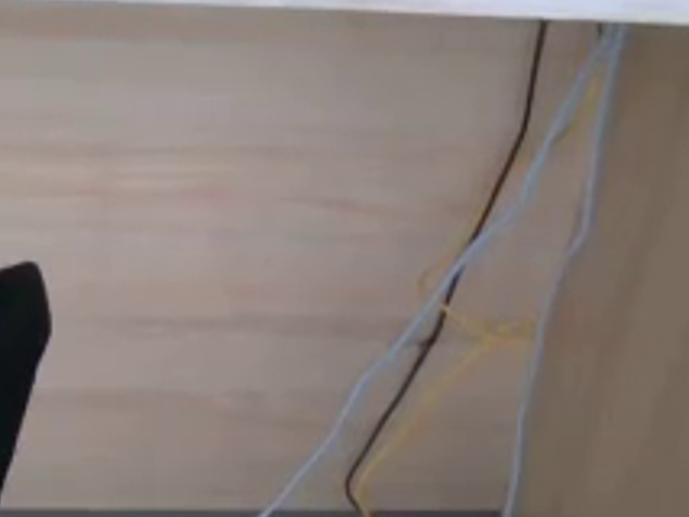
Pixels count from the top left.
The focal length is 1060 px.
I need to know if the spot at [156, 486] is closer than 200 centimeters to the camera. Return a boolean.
True
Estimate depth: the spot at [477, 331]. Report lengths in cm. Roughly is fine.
About 105 centimeters.
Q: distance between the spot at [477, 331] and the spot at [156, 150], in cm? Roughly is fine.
About 35 centimeters.
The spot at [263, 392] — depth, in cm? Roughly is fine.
About 114 centimeters.
